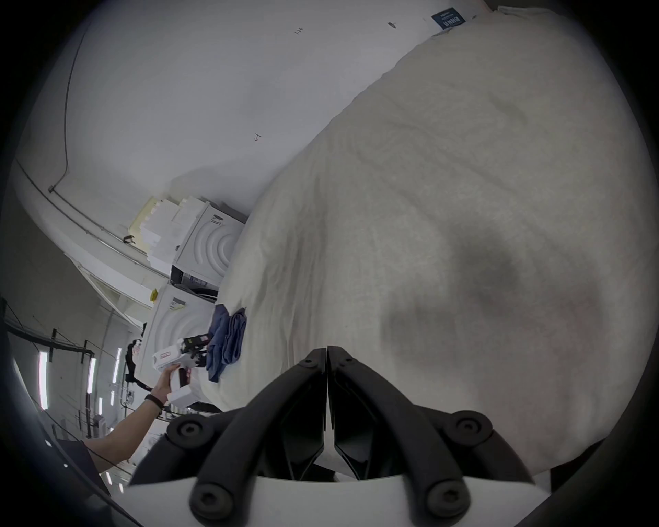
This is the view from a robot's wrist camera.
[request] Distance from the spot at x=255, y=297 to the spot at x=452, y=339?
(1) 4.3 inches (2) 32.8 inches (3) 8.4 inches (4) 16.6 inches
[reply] 4
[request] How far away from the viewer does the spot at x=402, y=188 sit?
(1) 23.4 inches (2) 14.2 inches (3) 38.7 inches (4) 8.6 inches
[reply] 4
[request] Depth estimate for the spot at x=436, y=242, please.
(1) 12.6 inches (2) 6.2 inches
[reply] 2
